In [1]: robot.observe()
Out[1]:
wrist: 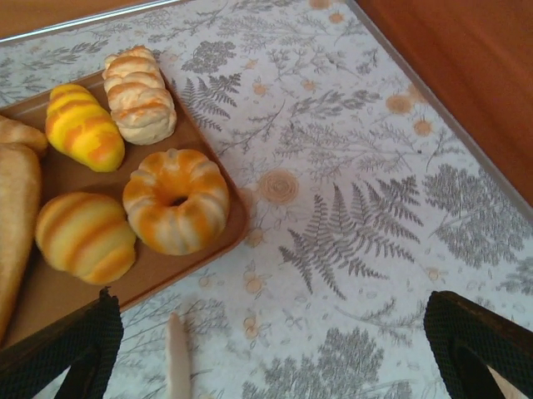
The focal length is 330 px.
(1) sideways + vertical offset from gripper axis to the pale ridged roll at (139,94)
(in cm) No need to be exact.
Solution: 13 centimeters to the left and 2 centimeters up
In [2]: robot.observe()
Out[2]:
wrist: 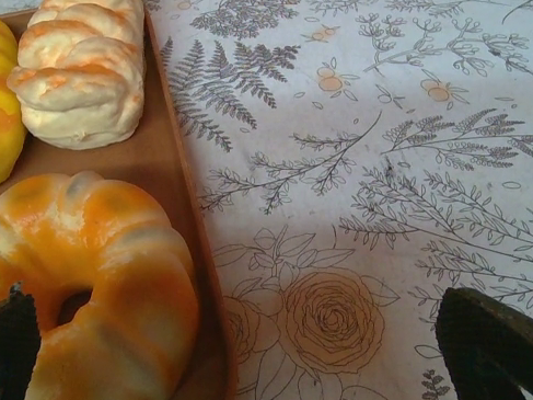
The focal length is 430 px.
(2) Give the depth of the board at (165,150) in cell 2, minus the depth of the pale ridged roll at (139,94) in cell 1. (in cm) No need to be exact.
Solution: -10 centimeters
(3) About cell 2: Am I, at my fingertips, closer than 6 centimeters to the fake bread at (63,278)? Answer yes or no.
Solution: no
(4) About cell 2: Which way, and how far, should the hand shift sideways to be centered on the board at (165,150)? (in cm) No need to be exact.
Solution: 3 centimeters to the left
